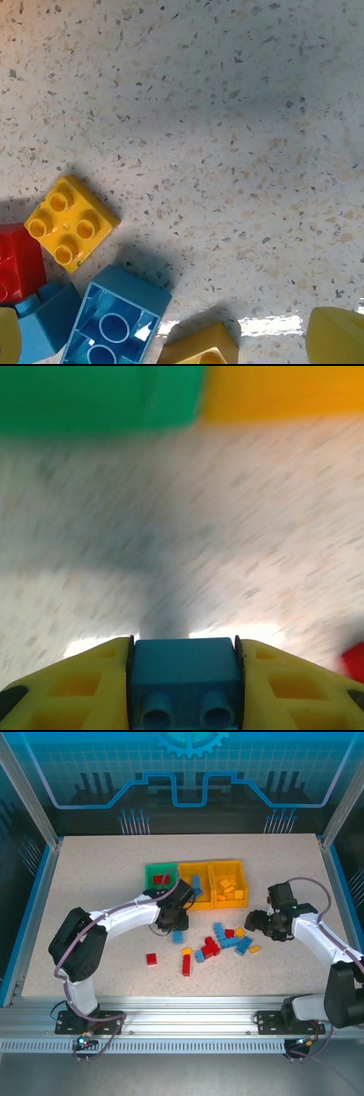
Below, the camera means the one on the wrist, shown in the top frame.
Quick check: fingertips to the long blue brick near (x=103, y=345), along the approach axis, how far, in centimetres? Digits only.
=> 4.0
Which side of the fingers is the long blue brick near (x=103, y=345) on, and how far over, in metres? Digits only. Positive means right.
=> -0.023
